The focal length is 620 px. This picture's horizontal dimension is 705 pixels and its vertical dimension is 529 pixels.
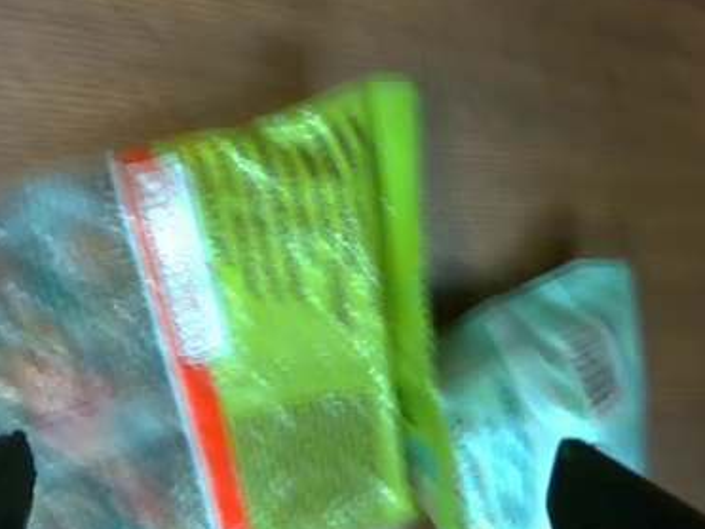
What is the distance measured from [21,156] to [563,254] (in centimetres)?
16.4

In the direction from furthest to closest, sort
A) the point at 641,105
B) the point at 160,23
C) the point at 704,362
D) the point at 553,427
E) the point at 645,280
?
the point at 704,362 → the point at 645,280 → the point at 641,105 → the point at 553,427 → the point at 160,23

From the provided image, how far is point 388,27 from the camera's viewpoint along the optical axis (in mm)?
164

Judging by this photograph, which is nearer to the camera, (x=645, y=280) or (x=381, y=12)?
(x=381, y=12)

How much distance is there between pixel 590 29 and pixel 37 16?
5.98 inches

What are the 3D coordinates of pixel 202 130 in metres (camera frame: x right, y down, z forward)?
(-0.039, -0.035, 0.156)

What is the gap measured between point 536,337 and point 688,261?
0.082 metres

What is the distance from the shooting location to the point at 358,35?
16.2 cm

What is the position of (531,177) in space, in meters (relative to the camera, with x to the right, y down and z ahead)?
(0.054, -0.027, 0.194)

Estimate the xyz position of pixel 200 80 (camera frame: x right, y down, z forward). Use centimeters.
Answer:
(-3.9, -4.7, 15.2)

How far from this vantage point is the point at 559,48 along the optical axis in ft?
0.603

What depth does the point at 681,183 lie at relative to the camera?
0.215 metres

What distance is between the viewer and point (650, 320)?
230 mm

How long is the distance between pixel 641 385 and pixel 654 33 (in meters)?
0.123

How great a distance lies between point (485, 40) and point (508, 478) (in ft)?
0.402

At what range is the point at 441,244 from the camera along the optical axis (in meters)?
0.191

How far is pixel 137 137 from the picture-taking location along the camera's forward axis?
151 mm

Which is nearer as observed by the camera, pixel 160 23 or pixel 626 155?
pixel 160 23

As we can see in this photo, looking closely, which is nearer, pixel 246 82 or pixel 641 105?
pixel 246 82

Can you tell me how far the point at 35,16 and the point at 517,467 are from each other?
0.171 m

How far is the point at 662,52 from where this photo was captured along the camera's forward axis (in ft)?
0.644

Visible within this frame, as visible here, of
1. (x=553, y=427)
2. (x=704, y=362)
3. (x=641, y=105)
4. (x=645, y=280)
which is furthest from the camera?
(x=704, y=362)

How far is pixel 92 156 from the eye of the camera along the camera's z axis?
148 millimetres
